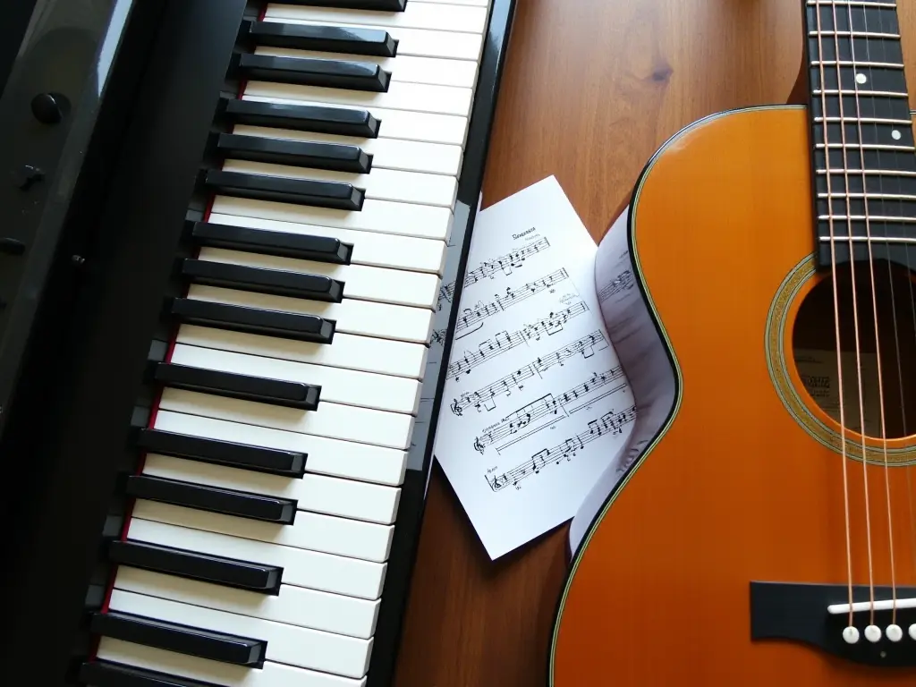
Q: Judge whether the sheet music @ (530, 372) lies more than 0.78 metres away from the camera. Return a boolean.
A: false
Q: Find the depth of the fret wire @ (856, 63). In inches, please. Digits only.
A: 20.7
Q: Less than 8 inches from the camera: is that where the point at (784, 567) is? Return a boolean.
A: false
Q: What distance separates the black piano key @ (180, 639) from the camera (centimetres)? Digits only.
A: 43.0
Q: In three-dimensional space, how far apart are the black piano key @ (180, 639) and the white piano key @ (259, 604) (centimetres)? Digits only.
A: 4.2
